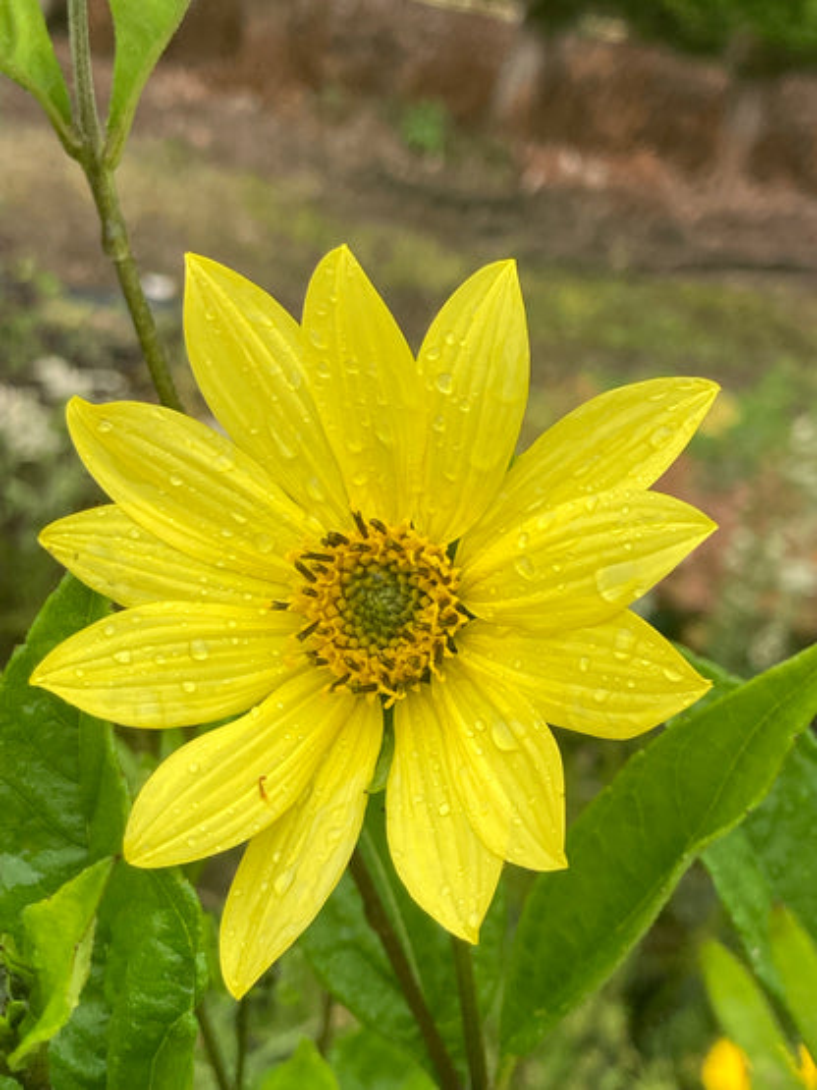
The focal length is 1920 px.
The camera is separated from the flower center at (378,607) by 20.4 centimeters.
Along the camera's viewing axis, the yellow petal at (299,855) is 18.2 centimeters out.
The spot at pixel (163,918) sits 17.3 centimeters from the camera.
